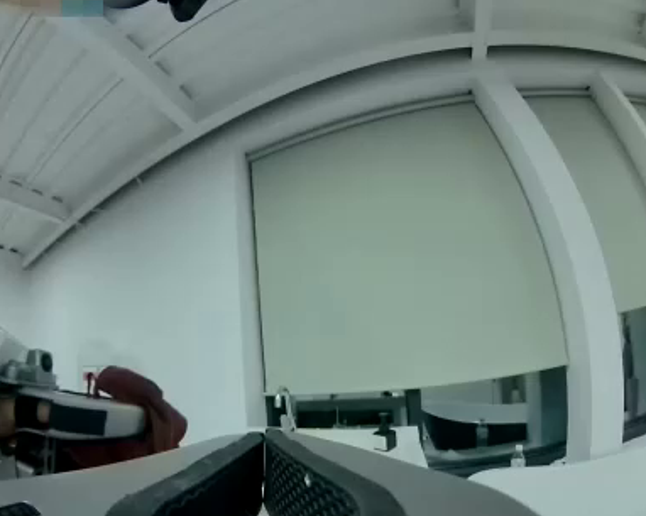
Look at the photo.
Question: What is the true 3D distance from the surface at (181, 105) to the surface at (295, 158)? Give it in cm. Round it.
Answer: Close to 83 cm.

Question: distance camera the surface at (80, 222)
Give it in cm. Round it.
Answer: Roughly 213 cm.

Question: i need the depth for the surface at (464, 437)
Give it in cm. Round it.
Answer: The surface at (464, 437) sits about 134 cm away.

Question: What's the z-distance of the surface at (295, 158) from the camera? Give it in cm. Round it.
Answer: 168 cm from the camera.

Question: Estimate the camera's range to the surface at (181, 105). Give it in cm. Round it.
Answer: I'd estimate 147 cm.

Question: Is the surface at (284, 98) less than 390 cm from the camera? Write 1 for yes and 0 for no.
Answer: 1

